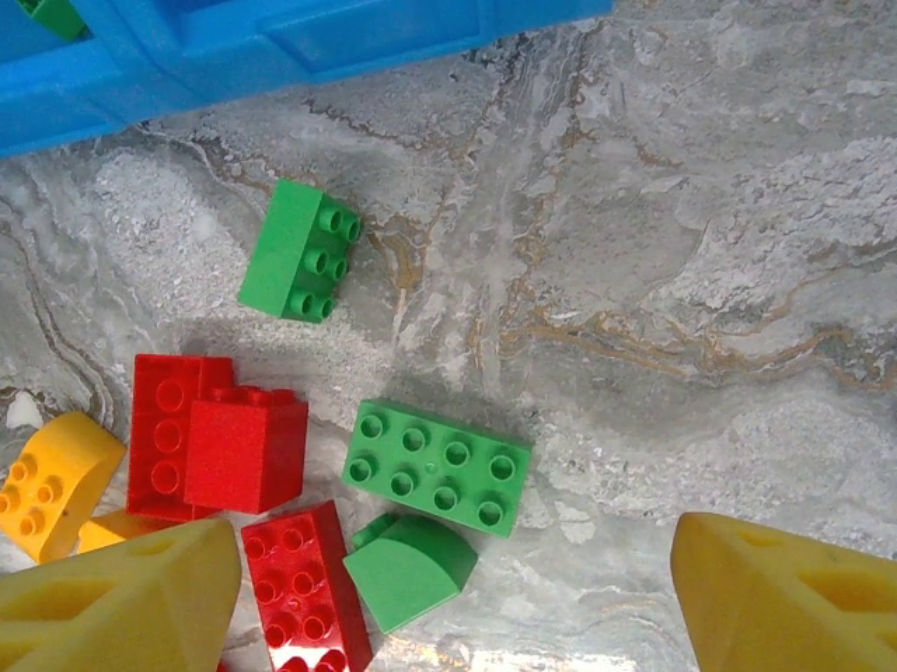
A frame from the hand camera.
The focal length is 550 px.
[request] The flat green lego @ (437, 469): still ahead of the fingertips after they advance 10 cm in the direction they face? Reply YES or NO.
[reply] NO
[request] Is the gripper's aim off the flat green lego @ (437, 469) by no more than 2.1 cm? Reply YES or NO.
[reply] NO
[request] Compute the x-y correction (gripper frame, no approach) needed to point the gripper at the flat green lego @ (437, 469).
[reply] left: 0.5 cm; down: 5.1 cm
